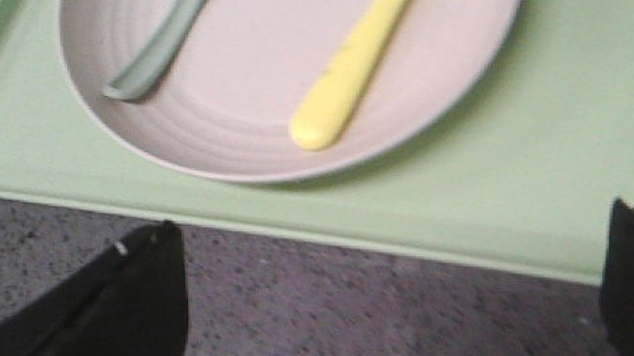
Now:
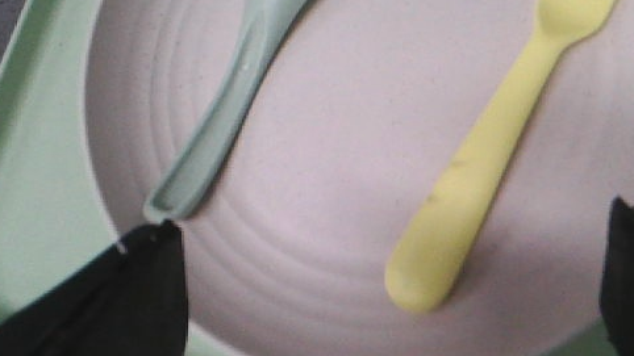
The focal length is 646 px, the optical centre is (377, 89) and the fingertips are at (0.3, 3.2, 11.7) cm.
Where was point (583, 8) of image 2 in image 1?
out of view
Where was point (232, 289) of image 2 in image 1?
[171, 145]
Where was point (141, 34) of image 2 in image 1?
out of view
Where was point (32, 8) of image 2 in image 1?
out of view
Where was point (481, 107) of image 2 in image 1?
[363, 16]
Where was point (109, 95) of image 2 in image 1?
[80, 22]
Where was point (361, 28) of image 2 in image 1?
out of view
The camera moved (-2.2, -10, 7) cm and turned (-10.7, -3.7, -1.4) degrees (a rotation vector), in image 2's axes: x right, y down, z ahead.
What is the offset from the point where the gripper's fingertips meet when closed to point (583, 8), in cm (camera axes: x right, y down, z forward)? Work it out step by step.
Same point in image 1: out of view, so can't triangulate
Depth by eye: about 23.6 cm
Right of the camera = (x - centre x) * depth / focal length = (583 - 377) * 23.6 / 646 = 7.5 cm
Down from the camera = (y - centre y) * depth / focal length = (8 - 89) * 23.6 / 646 = -3.0 cm
Offset = (right, down, depth) - fingertips = (7.5, -3.0, 23.6) - (0.3, 3.2, 11.7) = (7.2, -6.2, 11.9) cm
Would closing now pinch that exact spot? no
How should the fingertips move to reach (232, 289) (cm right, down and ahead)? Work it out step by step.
Same point in image 1: (171, 145)
Lens distortion: small
With the camera's turn undone = (171, 145) rotated by (10.7, 3.7, 1.4) degrees = (216, 20)
Parallax in y = 20 - 289 = -269 px
Pixels from centre = 20 - 89 = -69 px
Depth = (focal length * move down - pixels from centre * move ahead) / parallax = (646 * (-10) - (-69) * 7) / (-269) = (-6460 - (-483)) / (-269) = -5977 / (-269) = 22.2 cm
Right of the camera = (x - centre x) * depth / focal length = (232 - 377) * 22.2 / 646 = -5.0 cm
Down from the camera = (y - centre y) * depth / focal length = (289 - 89) * 22.2 / 646 = 6.9 cm
Offset = (right, down, depth) - fingertips = (-5.0, 6.9, 22.2) - (0.3, 3.2, 11.7) = (-5.3, 3.7, 10.5) cm
Would closing now pinch that exact spot? no
